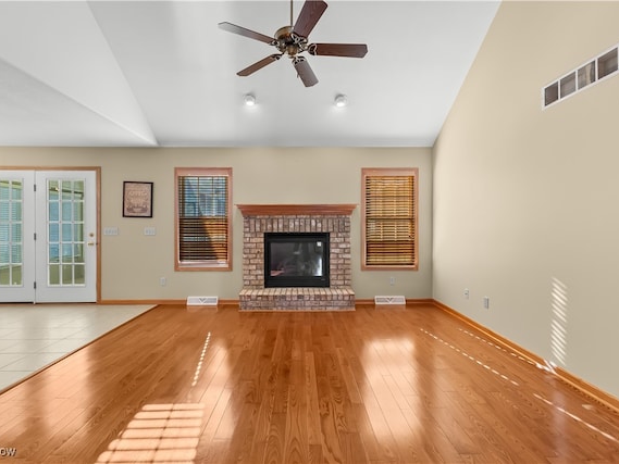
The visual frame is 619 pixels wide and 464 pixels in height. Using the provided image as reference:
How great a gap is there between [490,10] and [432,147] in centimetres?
221

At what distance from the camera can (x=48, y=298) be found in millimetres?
5425

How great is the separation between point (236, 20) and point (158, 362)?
11.6ft

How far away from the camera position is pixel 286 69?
424 cm

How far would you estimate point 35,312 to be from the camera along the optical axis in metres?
4.91

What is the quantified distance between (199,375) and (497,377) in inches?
94.3

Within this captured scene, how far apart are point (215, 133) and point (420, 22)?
123 inches

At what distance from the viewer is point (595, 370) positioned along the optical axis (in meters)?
2.46

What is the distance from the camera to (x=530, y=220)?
3.18 metres

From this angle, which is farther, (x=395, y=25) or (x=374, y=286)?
(x=374, y=286)

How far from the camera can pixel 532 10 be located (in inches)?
123

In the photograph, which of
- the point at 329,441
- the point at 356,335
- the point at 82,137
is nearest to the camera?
the point at 329,441

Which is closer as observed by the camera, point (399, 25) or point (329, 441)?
point (329, 441)

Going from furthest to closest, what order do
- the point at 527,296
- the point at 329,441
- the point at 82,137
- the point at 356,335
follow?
the point at 82,137 → the point at 356,335 → the point at 527,296 → the point at 329,441

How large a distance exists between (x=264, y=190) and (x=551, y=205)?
12.6ft

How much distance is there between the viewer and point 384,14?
364cm

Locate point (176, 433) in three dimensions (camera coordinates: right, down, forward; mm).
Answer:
(-766, 1161, 1958)

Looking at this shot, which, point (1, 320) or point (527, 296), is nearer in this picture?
point (527, 296)

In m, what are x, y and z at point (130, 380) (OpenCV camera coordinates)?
(-1.41, 1.17, 2.65)

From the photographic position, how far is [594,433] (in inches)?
79.0

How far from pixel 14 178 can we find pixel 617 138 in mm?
7431

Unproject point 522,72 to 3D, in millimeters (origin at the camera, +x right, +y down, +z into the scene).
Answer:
(2027, -1521, 3291)

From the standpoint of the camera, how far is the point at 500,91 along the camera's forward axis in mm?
3647
